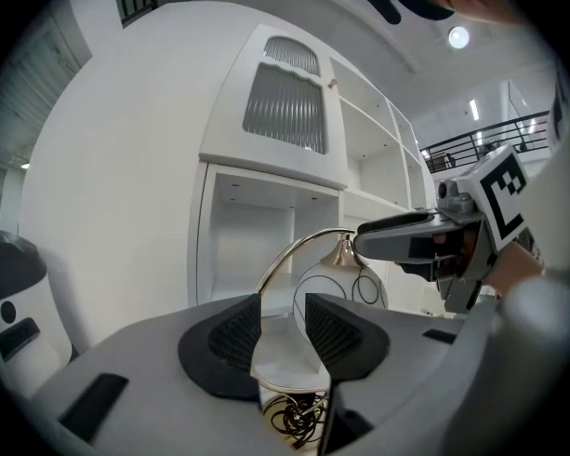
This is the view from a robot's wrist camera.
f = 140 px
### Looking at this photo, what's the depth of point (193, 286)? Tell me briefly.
Point (193, 286) sits about 18.4 centimetres away.

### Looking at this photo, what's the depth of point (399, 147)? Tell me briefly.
Point (399, 147) sits about 46.4 centimetres away.

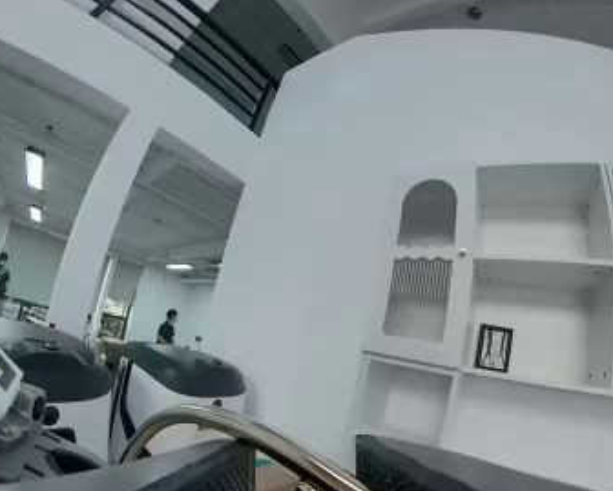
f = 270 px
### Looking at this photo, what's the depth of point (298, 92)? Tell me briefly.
Point (298, 92) sits about 230.7 centimetres away.

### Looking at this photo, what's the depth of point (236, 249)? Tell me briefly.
Point (236, 249) sits about 187.7 centimetres away.

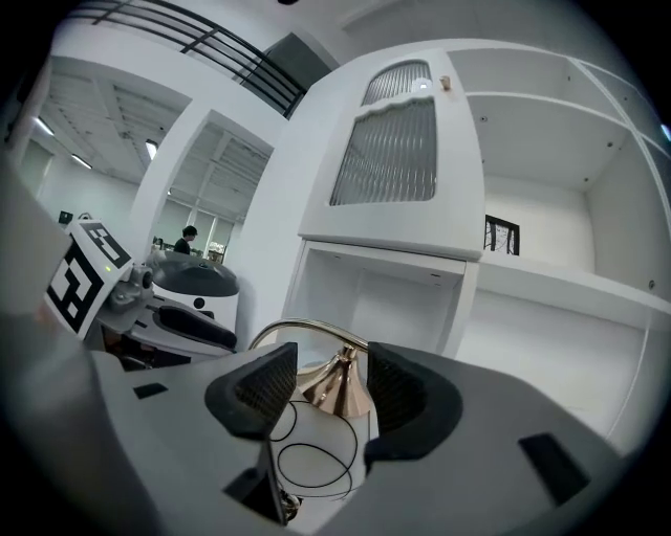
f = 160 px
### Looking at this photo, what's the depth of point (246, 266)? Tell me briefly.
Point (246, 266) sits about 108.1 centimetres away.

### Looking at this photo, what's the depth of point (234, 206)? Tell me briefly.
Point (234, 206) sits about 394.3 centimetres away.

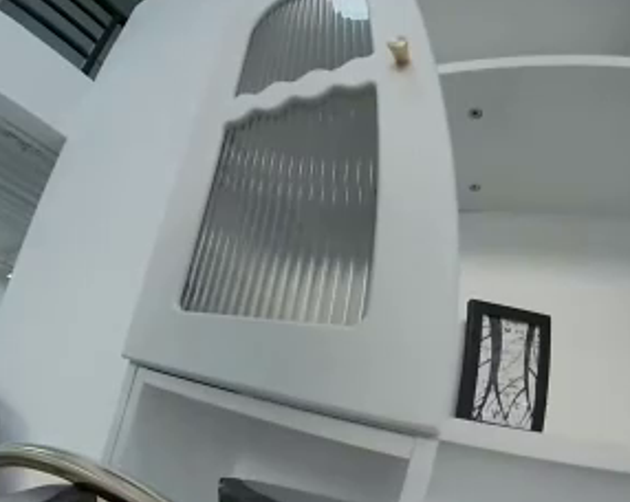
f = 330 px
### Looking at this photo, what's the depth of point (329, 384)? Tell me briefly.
Point (329, 384) sits about 22.5 centimetres away.

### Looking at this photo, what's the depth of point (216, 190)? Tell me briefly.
Point (216, 190) sits about 36.0 centimetres away.

